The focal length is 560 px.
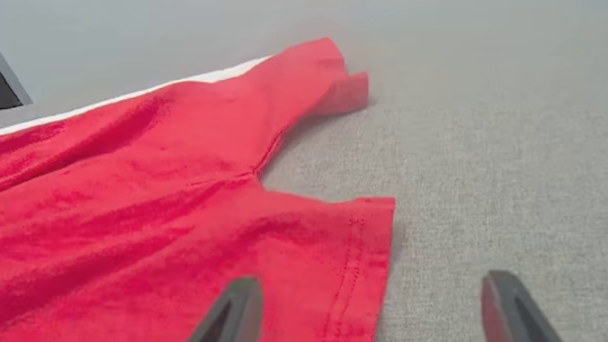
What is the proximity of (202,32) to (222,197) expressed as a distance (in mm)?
620

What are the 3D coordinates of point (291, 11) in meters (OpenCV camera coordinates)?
(-0.016, -0.218, 0.803)

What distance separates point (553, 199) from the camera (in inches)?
9.21

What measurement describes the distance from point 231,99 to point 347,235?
20.0 centimetres

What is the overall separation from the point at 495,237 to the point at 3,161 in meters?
0.317

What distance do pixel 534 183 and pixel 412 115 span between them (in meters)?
0.100

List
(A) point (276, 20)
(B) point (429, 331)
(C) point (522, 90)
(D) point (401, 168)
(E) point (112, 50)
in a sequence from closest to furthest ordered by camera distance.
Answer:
(B) point (429, 331) < (D) point (401, 168) < (C) point (522, 90) < (A) point (276, 20) < (E) point (112, 50)

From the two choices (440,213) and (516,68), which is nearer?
(440,213)

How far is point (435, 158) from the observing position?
28.4 cm

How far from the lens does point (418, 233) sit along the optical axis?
9.48 inches

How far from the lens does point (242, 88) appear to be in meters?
0.413

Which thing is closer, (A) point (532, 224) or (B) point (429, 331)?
(B) point (429, 331)

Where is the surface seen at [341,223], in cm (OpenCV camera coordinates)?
(1.6, 2.2, 23.5)

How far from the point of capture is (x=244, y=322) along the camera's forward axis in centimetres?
9.5

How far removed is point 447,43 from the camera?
411 millimetres

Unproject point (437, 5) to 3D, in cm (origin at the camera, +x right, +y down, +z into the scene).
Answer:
(17.5, -21.6, 74.2)

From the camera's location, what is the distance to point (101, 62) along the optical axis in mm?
937

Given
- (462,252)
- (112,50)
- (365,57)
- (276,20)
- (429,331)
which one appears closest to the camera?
(429,331)

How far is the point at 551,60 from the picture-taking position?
345 millimetres

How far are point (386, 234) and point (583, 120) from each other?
0.131 meters

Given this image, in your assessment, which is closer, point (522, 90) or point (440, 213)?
point (440, 213)

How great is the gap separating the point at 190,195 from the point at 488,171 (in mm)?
150

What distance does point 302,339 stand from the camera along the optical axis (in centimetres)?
19.4
